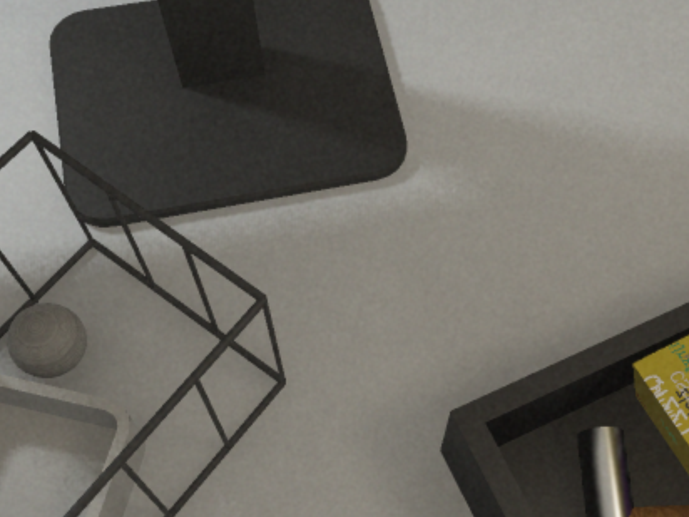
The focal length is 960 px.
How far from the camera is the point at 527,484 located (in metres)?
0.533

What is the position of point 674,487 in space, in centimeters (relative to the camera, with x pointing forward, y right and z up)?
(53.0, 18.9, -13.1)

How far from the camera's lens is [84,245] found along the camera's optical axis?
23.86 inches

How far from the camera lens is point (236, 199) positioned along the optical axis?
2.019 ft

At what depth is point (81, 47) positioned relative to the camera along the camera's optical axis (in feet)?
2.194

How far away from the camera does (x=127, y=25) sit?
0.677 metres

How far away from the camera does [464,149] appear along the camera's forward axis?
639 millimetres

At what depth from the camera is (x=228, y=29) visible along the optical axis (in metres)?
0.611

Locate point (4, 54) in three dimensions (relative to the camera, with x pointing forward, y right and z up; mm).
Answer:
(680, -230, 138)

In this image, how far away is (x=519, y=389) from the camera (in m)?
0.484
